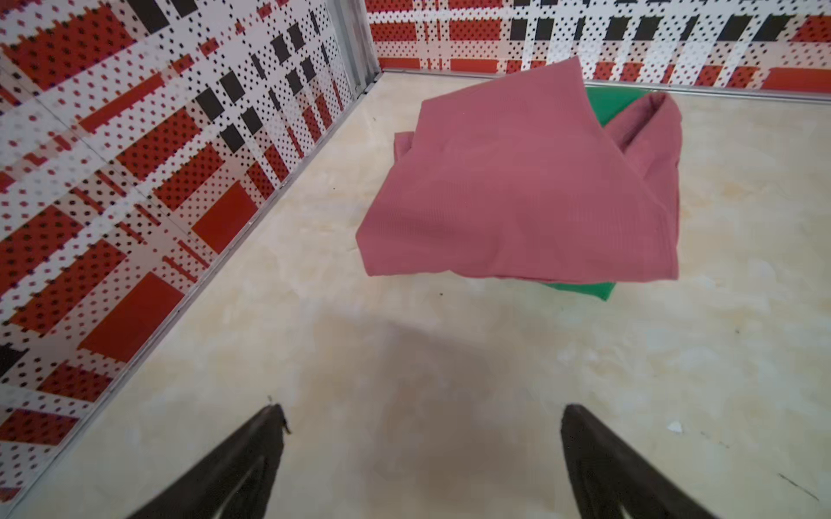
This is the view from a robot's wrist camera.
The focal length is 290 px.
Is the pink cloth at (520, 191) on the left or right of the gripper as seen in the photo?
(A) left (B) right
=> (B) right
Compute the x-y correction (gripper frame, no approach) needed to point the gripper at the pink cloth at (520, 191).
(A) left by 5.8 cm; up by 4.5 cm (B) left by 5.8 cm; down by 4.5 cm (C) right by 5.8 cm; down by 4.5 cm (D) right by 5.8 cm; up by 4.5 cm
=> (D) right by 5.8 cm; up by 4.5 cm
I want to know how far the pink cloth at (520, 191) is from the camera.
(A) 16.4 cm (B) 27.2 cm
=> (A) 16.4 cm
